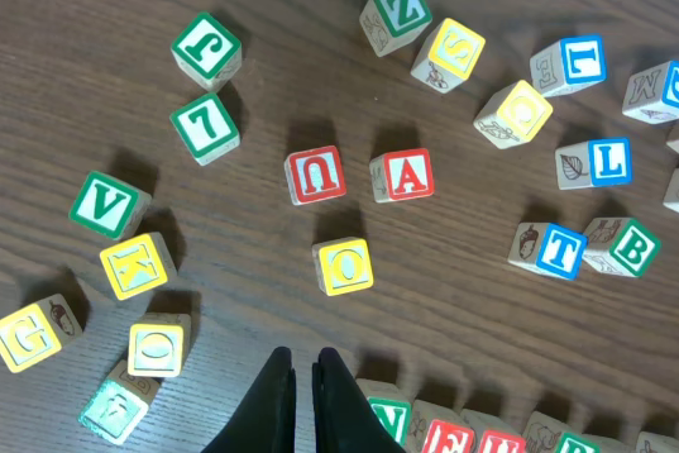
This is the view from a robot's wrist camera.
Prompt: If the yellow cube near [342, 257] slid steadily rightward across the picture while the green cube near [201, 119] stayed put, would their side-to-side gap shrink at first?
Response: No

Prompt: If I drag the yellow cube near [342, 257] straight toward the yellow-topped end cube near [162, 330], which way does it move in the image, left or right?
Response: Left

